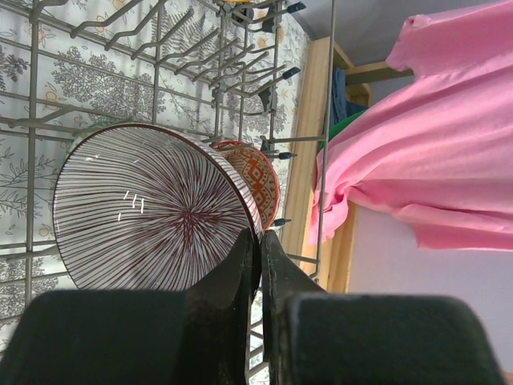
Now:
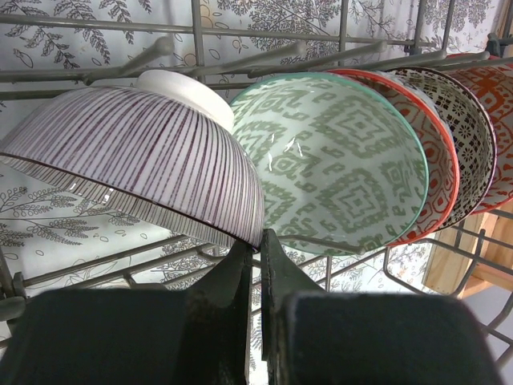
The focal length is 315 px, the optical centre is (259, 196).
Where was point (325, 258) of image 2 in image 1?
hidden
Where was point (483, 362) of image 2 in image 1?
on the gripper
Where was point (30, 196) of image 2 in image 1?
out of view
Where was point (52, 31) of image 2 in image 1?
out of view
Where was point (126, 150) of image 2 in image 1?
out of view
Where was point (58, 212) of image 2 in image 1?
out of view
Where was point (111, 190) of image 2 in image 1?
out of view
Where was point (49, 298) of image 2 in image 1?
on the gripper
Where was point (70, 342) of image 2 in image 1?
on the gripper
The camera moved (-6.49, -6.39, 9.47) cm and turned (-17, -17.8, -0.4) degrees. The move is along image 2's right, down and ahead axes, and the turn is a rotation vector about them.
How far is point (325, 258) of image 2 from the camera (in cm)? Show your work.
In image 1: hidden, so can't triangulate
Depth by eye ≈ 33.2 cm
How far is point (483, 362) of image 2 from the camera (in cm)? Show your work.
In image 1: it moves with the camera, so can't triangulate
Depth by eye ≈ 3.0 cm
